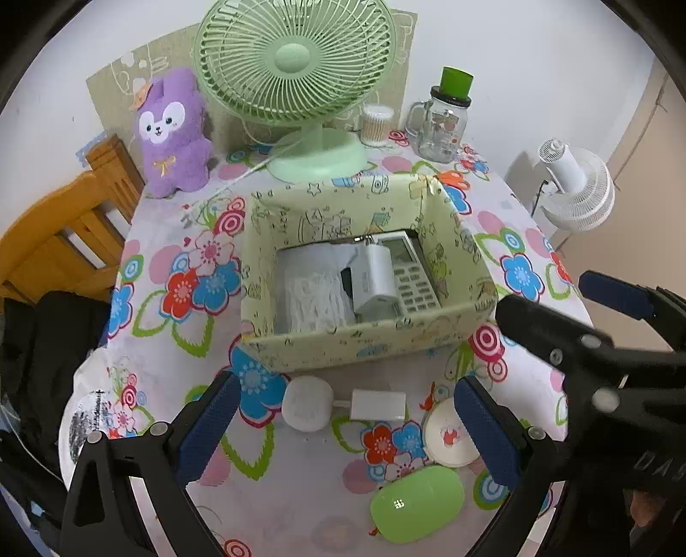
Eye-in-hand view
Input: depth from camera for the box at (x=369, y=339)
Use cm. Roughly is fine.
Output: 18
Input: What's the depth of point (x=227, y=218) in this frame? Use cm. Roughly is fine.
Output: 34
Input: Please tell me the depth of the white charger at (x=378, y=405) as seen from the camera. Use cm. Roughly is fine.
Output: 21
Input: Tell me the distance from the viewpoint to point (x=520, y=108). Use cm. Roughly is fine.
Output: 45
Input: How far away from the viewer does point (x=264, y=100) sit? Use cm. Roughly is fine.
Output: 22
Input: Is point (x=263, y=188) or point (x=225, y=297) the nearer one?
Output: point (x=225, y=297)
Input: Compute the depth of point (x=488, y=412) in camera coordinates. Use cm. Roughly is fine.
Output: 8
